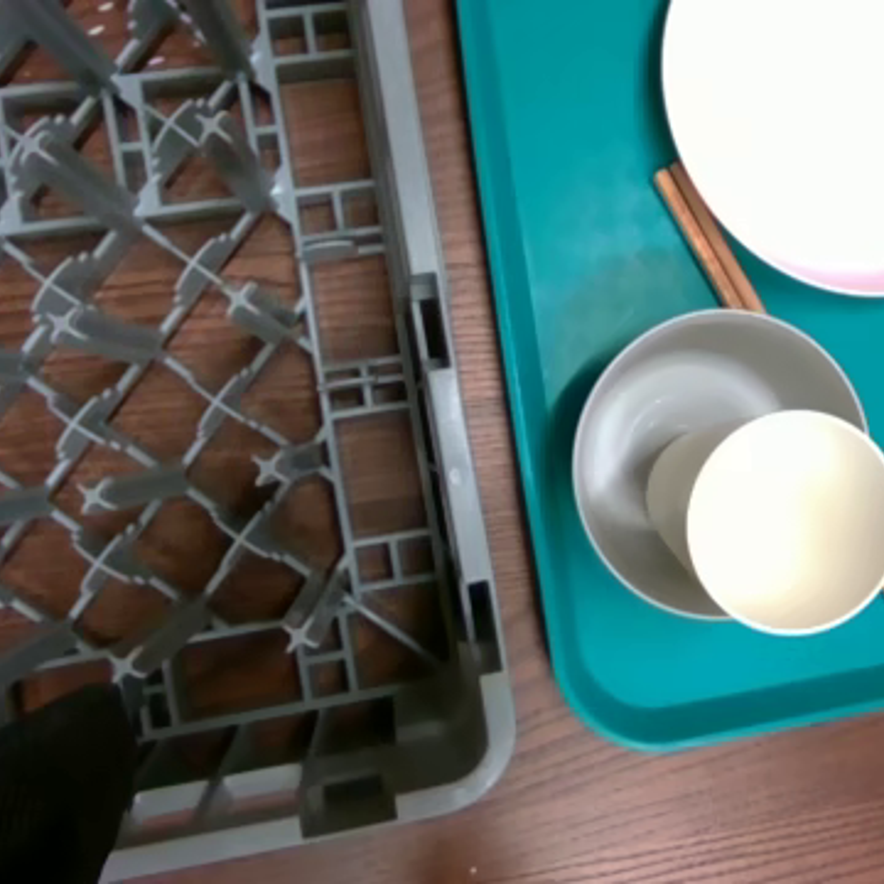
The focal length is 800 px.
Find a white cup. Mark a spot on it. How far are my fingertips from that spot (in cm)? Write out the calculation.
Where the fingertips would meet: at (510, 727), depth ≈ 9.5 cm
White cup: at (774, 494), depth ≈ 26.9 cm
Forward = object depth - fingertip depth = 26.9 - 9.5 = 17.4 cm
Right of the fingertips ≈ 8.7 cm
Down from the fingertips ≈ -1.7 cm
Total distance = sqrt(forward^2 + right^2 + down^2) = sqrt(17.4^2 + 8.7^2 + (-1.7)^2) = 19.5 cm
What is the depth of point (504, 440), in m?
0.345
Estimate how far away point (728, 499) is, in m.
0.266
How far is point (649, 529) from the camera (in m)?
0.344
